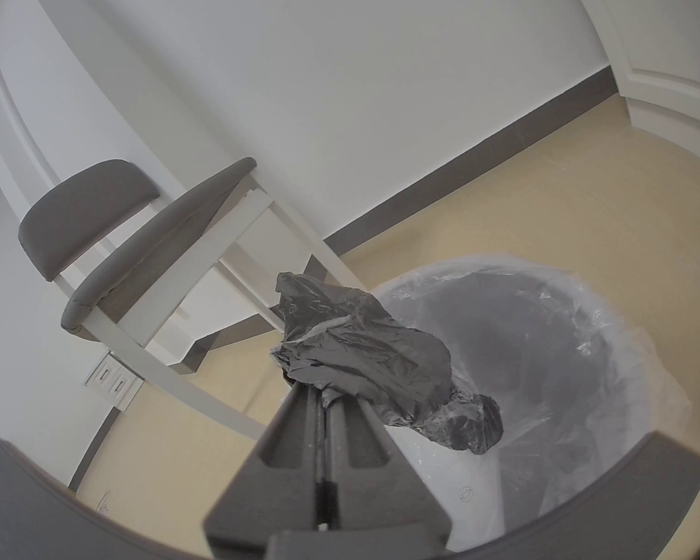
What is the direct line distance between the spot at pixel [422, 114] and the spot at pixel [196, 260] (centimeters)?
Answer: 68.5 cm
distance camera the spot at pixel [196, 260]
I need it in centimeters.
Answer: 27.1 cm
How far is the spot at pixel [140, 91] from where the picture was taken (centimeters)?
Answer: 43.0 cm
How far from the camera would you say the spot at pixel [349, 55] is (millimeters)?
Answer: 485 mm
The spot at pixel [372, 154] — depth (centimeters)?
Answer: 67.7 cm
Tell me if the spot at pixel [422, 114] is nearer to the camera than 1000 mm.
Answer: yes
